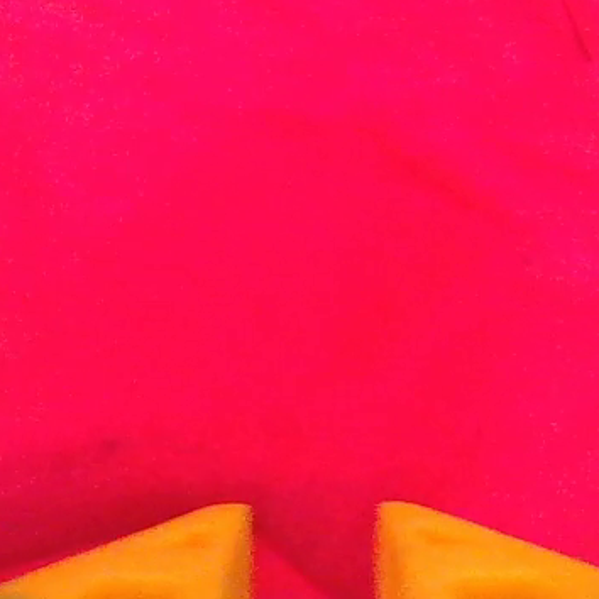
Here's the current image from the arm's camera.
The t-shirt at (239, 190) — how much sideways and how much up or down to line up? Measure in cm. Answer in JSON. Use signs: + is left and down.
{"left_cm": 1.7, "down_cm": -2.7}
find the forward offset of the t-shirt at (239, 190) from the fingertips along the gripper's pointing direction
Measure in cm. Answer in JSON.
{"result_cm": 7.4}
